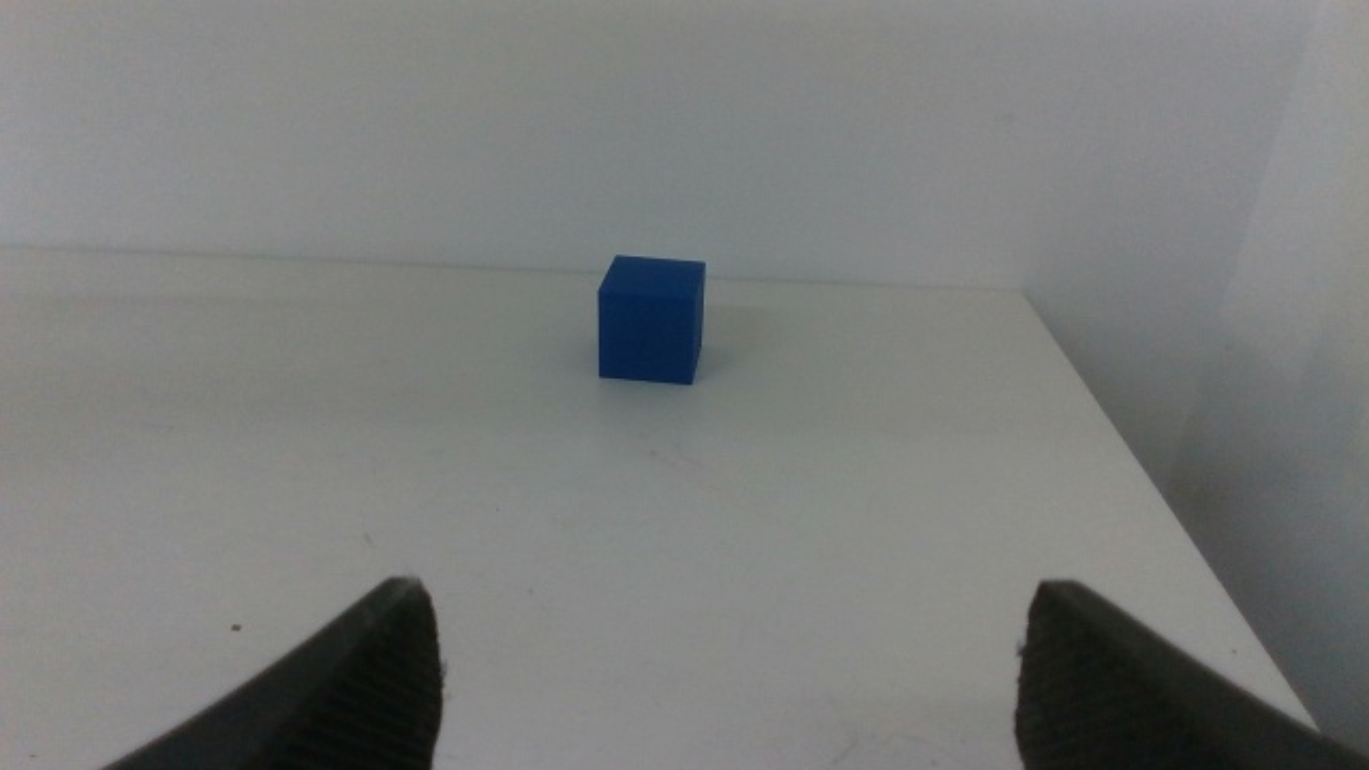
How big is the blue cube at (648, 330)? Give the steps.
True span ≈ 6.4 cm
Endpoints: (645, 379), (653, 260)
Span in pixels = sqrt((653 - 645)^2 + (379 - 260)^2) = 119 px
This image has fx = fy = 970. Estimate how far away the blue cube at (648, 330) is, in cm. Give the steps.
Depth = focal length * true span / span in pixels = 970 * 6.4 / 119 = 52.2 cm
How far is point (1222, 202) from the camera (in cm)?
61.3
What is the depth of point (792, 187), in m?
0.614
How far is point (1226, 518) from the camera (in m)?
0.627
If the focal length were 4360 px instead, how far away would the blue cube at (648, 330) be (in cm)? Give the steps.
Depth = focal length * true span / span in pixels = 4360 * 6.4 / 119 = 234.5 cm
